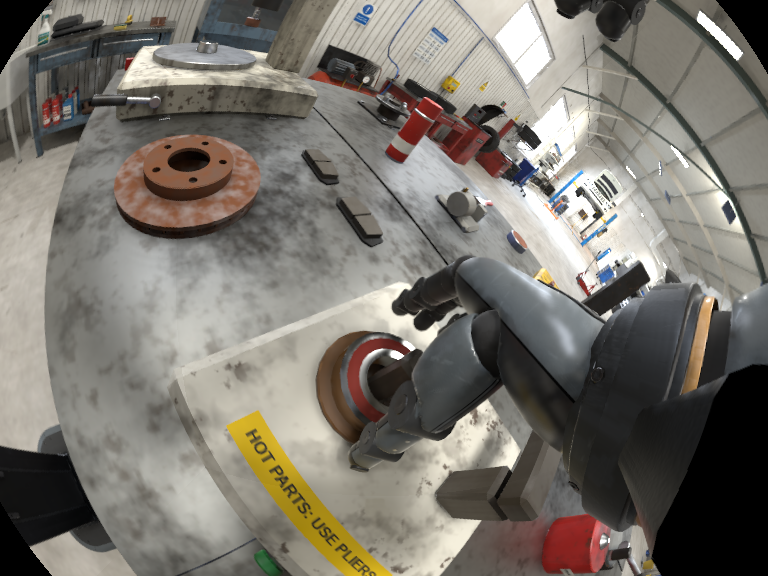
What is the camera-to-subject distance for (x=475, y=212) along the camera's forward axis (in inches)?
27.59

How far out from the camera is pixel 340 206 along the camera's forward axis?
0.450 meters

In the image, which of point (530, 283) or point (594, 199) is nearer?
point (530, 283)

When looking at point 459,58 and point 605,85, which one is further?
point 605,85

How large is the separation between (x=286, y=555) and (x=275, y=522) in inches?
1.02

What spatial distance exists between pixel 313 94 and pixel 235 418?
708 mm

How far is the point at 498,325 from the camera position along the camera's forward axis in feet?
0.259

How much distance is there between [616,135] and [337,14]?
15.341m

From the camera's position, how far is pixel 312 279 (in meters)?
0.340

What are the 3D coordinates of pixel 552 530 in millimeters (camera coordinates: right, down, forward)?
(311, 448, 267)

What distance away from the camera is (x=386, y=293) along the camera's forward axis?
0.874 feet

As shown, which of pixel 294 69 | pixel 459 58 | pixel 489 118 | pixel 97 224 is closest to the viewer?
pixel 97 224

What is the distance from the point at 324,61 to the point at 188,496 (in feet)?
11.222

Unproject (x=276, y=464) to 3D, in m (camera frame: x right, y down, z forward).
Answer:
(-0.067, 0.111, 0.131)

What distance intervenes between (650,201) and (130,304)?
20.582 metres

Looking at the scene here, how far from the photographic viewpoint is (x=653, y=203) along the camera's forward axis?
9911mm

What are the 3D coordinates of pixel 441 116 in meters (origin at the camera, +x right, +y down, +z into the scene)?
(0.828, -2.469, 3.202)

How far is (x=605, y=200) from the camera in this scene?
8.977m

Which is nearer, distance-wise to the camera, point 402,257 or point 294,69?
point 402,257

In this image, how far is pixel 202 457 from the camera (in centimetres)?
11.3

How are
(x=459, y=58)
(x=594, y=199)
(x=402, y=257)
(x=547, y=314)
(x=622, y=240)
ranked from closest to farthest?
1. (x=547, y=314)
2. (x=402, y=257)
3. (x=459, y=58)
4. (x=594, y=199)
5. (x=622, y=240)

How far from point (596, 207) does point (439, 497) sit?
15452 mm

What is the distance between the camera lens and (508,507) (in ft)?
0.369
